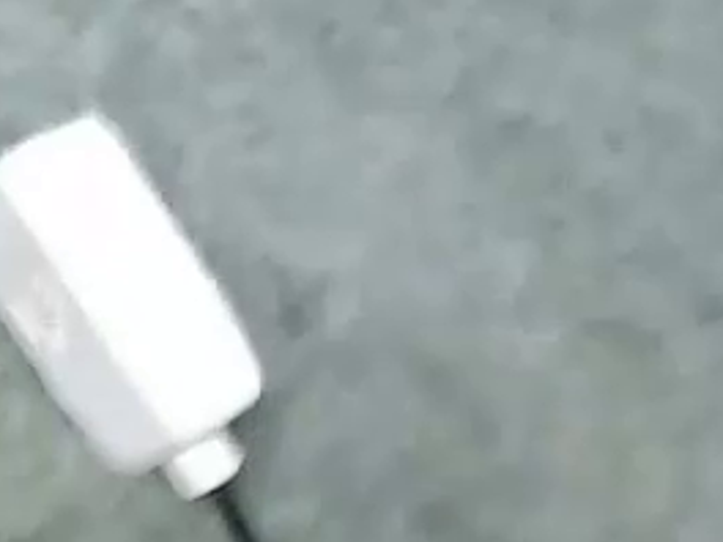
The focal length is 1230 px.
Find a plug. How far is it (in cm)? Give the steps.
Pixel: (72, 247)
Edge pixels: (8, 149), (229, 479)
Span in pixels = √((229 − 8)² + (479 − 149)²) = 397 px
Physical span ≈ 5.7 cm
Distance from the camera = focal length × physical span / span in pixels = 1230 × 5.7 / 397 = 17.7 cm
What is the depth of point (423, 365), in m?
0.23
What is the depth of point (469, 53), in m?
0.25
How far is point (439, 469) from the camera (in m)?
0.22
